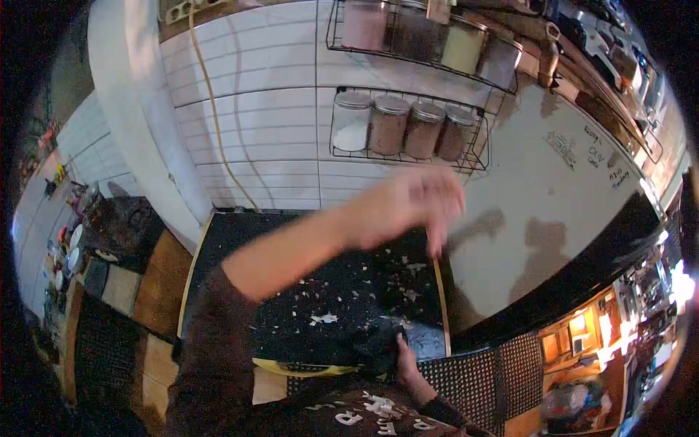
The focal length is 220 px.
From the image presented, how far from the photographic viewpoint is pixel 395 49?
0.373m

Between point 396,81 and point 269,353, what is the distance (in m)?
0.858

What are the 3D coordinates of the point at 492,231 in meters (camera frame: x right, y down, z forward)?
(0.438, 0.026, 0.621)

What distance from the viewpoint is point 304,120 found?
605mm

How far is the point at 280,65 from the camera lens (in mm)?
464

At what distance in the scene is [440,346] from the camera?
595 mm

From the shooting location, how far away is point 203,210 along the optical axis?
82.5 cm

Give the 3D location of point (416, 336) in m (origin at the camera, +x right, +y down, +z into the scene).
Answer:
(0.190, 0.348, 0.613)

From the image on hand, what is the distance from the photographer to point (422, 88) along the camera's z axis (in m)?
0.527

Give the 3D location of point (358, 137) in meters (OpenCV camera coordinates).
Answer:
(0.008, -0.222, 0.549)

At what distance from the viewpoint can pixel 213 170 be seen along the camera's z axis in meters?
0.729

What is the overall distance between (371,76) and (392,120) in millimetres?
155

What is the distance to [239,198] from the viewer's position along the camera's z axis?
845 mm

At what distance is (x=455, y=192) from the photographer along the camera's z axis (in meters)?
0.199

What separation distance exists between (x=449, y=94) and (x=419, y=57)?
0.649 ft

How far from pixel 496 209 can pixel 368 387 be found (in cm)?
66.4
